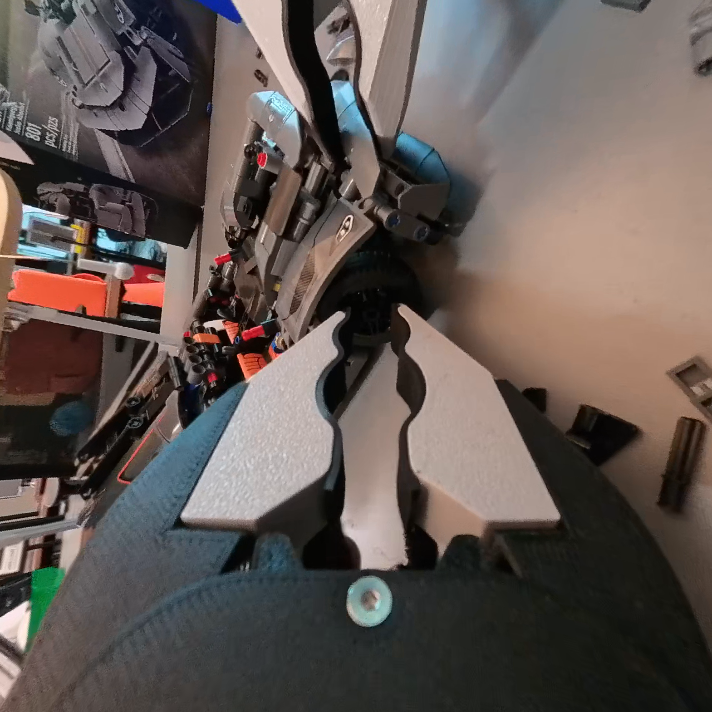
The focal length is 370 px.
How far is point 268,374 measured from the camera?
98 millimetres

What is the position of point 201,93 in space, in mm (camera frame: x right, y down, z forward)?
(-200, -344, 478)

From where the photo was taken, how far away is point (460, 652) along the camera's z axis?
0.045 meters

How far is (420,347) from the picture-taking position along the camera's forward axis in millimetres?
106

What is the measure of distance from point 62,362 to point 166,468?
4.942 ft

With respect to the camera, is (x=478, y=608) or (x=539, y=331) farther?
(x=539, y=331)

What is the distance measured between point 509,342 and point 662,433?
5.2 centimetres

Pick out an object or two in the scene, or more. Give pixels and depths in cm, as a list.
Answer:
- lego car (304,213): 14.0 cm

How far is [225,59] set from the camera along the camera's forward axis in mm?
455

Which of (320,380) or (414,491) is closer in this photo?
(414,491)

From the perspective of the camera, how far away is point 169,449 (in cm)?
7.8

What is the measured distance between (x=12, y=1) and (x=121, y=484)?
489 mm

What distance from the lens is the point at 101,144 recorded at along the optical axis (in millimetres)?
396

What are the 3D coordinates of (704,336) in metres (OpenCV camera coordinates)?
(0.090, -0.005, 0.090)

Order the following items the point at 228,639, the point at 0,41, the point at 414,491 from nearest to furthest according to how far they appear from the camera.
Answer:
the point at 228,639 → the point at 414,491 → the point at 0,41

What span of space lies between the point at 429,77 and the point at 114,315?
1.672 m

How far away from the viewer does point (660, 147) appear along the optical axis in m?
0.100

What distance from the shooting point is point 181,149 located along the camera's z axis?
452 millimetres
